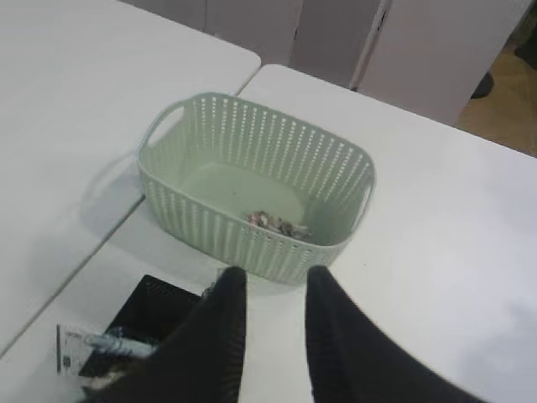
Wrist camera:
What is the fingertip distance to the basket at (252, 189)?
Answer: 367 millimeters.
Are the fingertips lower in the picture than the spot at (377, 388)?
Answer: No.
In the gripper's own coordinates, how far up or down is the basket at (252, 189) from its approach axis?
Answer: 103 millimeters down.
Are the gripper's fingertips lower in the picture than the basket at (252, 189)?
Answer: Yes.
